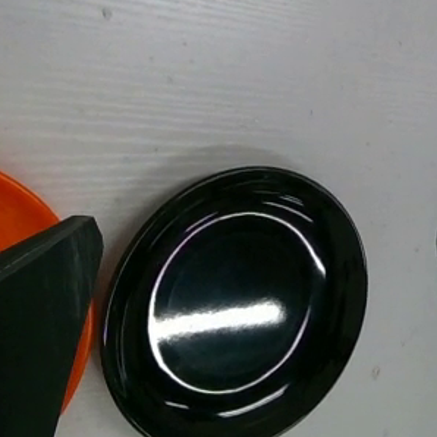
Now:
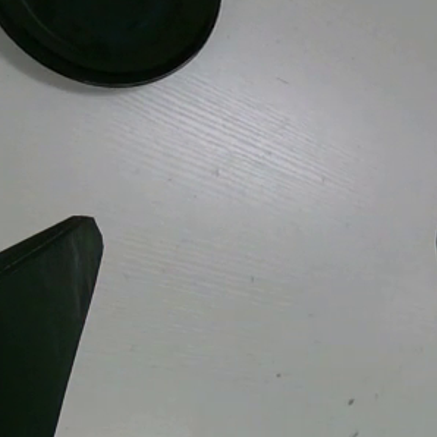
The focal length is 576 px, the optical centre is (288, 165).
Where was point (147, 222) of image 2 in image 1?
out of view
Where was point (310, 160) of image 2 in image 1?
out of view
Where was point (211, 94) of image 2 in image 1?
out of view
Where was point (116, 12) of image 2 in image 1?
out of view
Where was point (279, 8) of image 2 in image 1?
out of view
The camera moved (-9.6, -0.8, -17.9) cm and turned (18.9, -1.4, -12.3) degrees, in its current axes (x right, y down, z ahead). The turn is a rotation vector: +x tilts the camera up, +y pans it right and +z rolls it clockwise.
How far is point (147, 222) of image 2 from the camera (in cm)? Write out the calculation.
Same point in image 1: out of view, so can't triangulate
Estimated depth ≈ 37.6 cm
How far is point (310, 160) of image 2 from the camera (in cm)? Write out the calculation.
Same point in image 1: out of view, so can't triangulate
Estimated depth ≈ 43.9 cm
